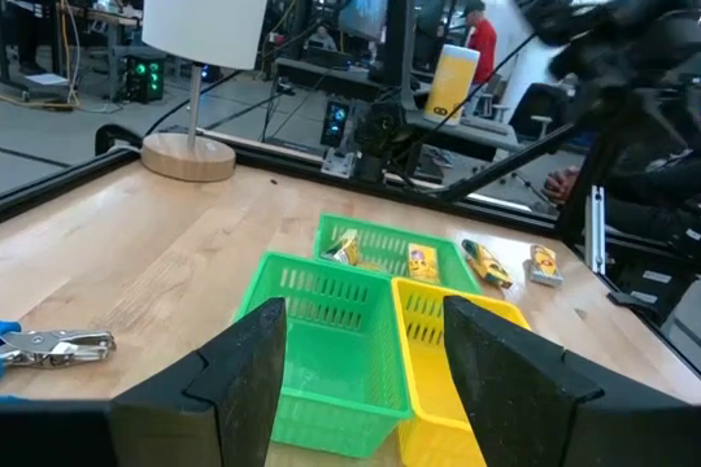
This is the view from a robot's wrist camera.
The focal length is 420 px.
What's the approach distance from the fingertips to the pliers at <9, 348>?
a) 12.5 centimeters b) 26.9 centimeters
a)
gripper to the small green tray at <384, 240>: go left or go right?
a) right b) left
a)
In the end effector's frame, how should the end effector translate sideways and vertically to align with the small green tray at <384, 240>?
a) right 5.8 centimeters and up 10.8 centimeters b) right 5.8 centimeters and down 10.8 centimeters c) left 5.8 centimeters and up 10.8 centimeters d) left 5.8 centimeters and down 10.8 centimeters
b)
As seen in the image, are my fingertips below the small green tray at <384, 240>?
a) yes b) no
a)
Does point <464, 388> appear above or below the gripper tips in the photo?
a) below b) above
a)
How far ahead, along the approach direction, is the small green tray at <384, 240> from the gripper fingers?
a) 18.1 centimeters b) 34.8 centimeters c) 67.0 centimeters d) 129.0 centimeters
b)
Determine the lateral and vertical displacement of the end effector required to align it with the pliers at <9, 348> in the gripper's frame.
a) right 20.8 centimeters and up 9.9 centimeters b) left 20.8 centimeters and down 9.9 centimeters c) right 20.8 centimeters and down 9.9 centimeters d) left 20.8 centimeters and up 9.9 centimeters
b)
